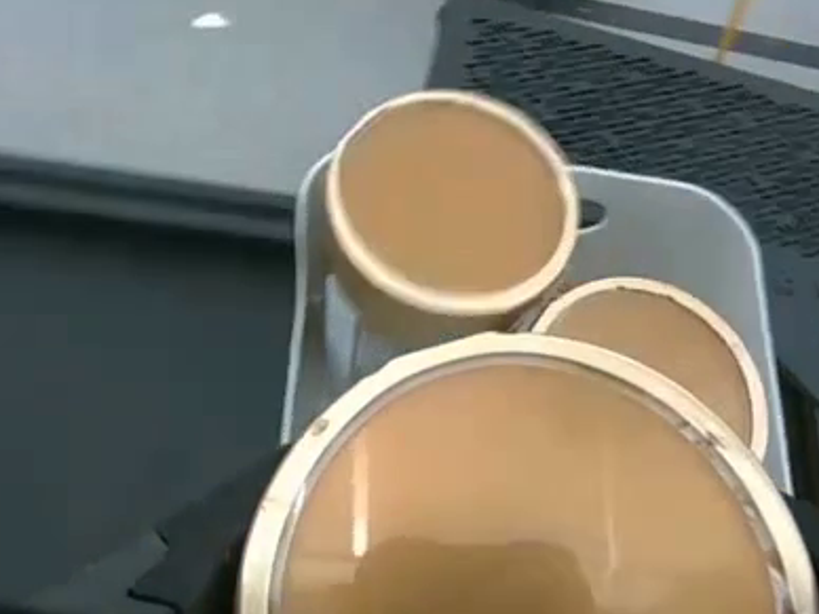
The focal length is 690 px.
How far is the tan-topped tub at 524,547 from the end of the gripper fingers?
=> Approximately 31 millimeters
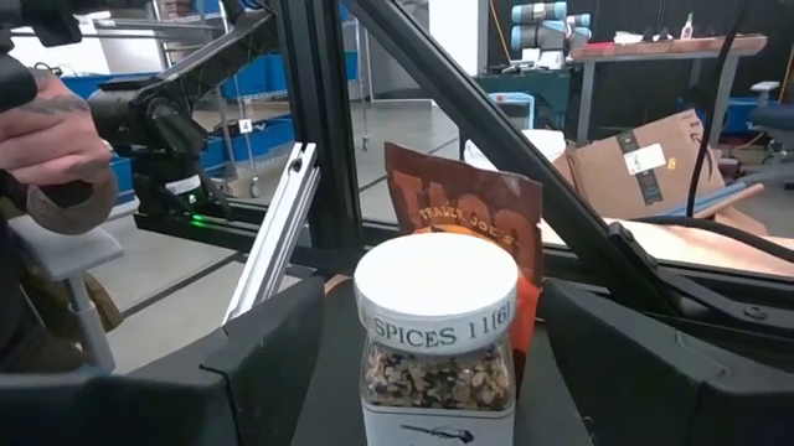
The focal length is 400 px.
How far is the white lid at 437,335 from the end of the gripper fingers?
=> Approximately 16 millimeters
